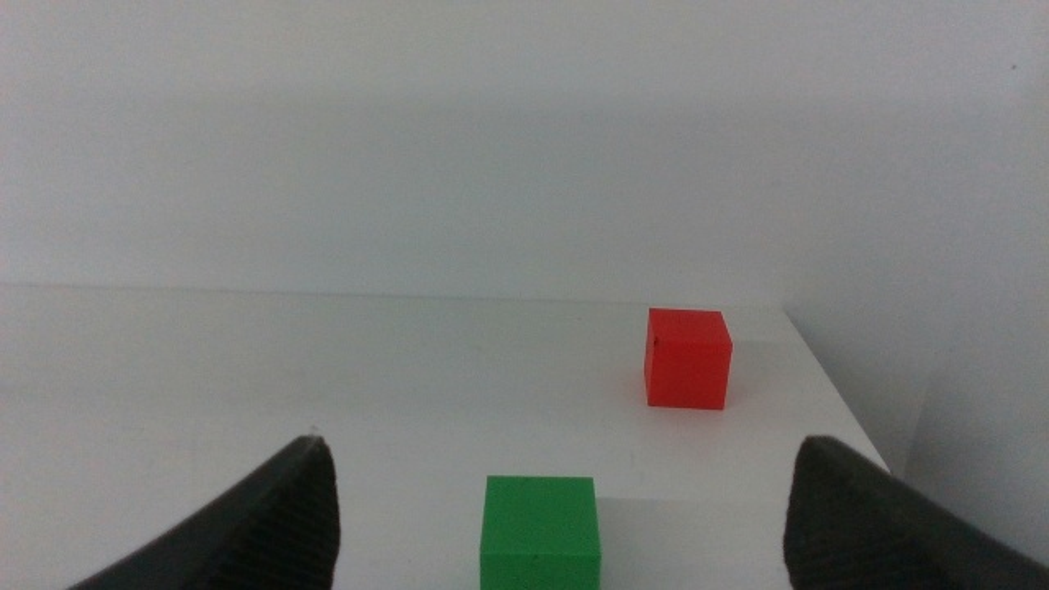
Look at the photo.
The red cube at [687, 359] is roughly 54 mm across.
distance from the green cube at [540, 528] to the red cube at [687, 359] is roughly 203 mm
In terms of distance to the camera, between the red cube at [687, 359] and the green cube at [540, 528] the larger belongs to the red cube.
